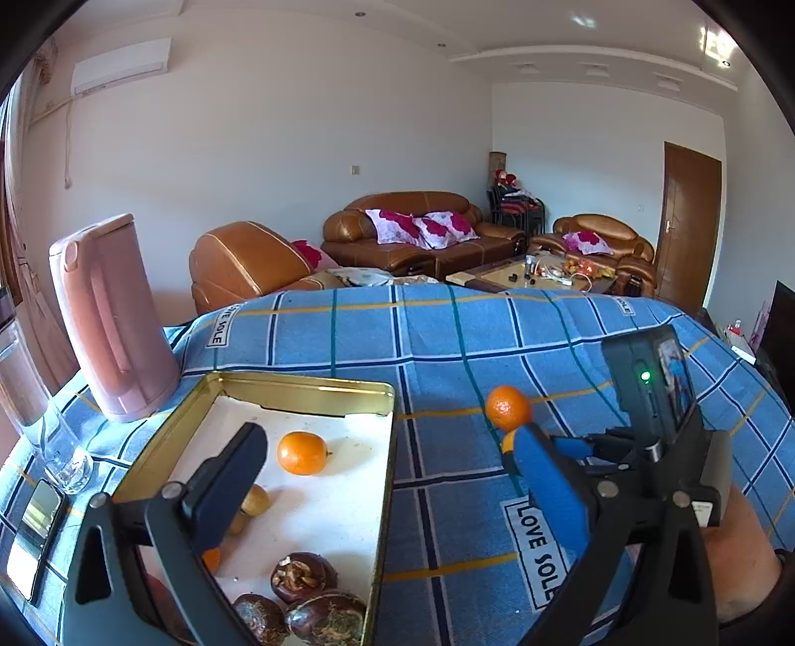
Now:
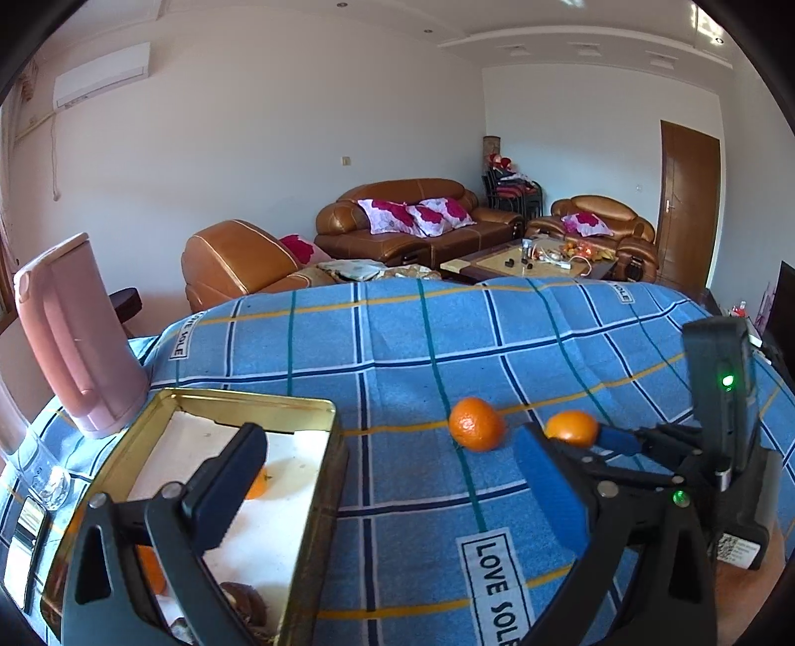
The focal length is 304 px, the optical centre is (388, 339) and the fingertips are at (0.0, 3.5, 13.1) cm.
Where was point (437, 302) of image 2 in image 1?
[466, 307]
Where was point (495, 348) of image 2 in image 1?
[516, 349]
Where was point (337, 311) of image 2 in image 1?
[376, 310]
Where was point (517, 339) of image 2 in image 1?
[535, 342]
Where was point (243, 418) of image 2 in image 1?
[291, 403]
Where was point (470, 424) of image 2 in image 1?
[507, 406]
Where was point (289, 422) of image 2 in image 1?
[339, 406]
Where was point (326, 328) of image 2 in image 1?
[366, 325]
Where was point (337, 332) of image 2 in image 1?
[377, 329]
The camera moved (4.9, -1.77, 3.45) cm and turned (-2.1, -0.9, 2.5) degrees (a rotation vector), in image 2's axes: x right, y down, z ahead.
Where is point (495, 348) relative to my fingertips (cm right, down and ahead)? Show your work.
Same point in image 1: (516, 349)
Lens distortion: too large to triangulate
Estimated depth ≈ 32.2 cm
Right of the camera ≈ 11.8 cm
Down from the camera ≈ 1.0 cm
Offset = (right, down, depth) - fingertips = (11.8, 1.0, 32.2) - (0.0, 3.5, 13.1) = (11.8, -2.5, 19.1) cm
Between the fingers? no
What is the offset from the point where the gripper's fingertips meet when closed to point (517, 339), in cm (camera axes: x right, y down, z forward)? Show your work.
Same point in image 1: (535, 342)
Lens distortion: too large to triangulate
Estimated depth ≈ 32.3 cm
Right of the camera ≈ 14.7 cm
Down from the camera ≈ -0.1 cm
Offset = (right, down, depth) - fingertips = (14.7, -0.1, 32.3) - (0.0, 3.5, 13.1) = (14.7, -3.6, 19.2) cm
Between the fingers? no
